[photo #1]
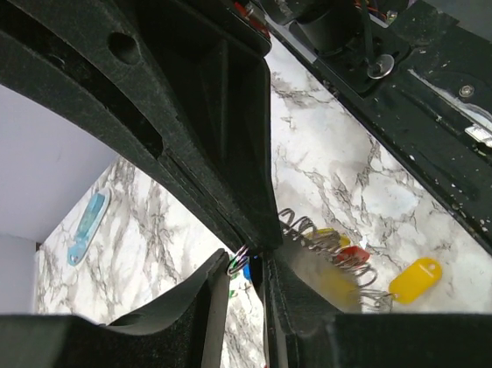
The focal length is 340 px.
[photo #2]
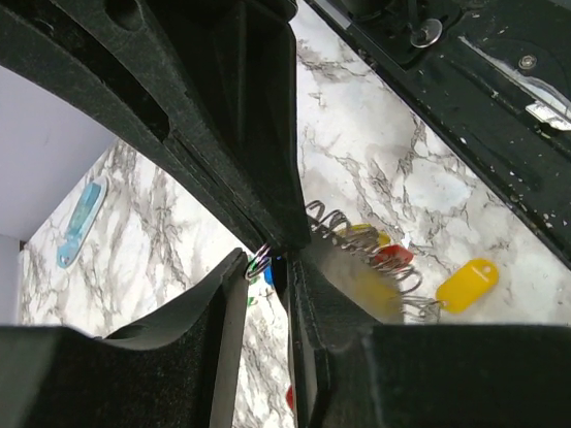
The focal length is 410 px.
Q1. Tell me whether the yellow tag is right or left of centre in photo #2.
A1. right

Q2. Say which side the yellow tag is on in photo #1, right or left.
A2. right

